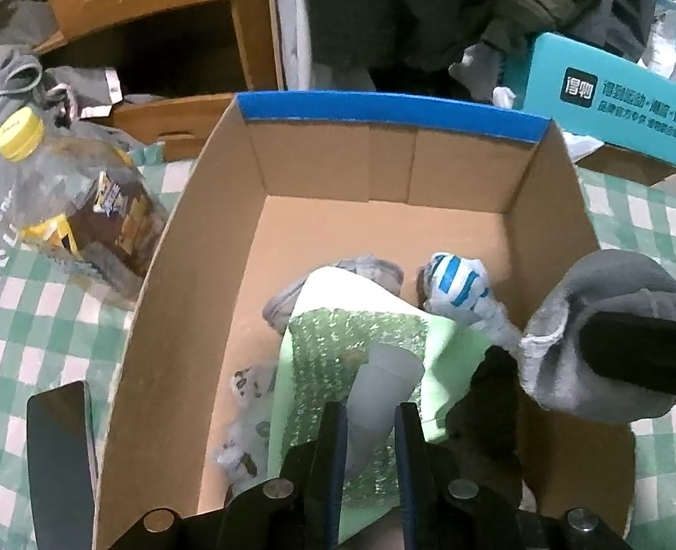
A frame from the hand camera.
Query: What's the difference between how far the spot at pixel (661,132) is and how far the spot at pixel (396,147) is from the camera? Measure in inches. Roughly is fine. Just the number.
Result: 5
Query: Distance, the spot at pixel (471,89) to the spot at pixel (396,147)? Measure in inches. Roughly is fine. Just the number.
Result: 16
Query: Estimate the true distance between the spot at pixel (78,104) and the spot at pixel (661,132). Measure in inches. Roughly is fine. Just the number.
Result: 43
Query: Give me the range from the camera to the spot at pixel (471,89). Measure in inches. Roughly is fine. Just the number.
Result: 22
Query: How far is the spot at pixel (96,519) from where the picture was taken? Measure in inches. Roughly is fine. Just the number.
Result: 5
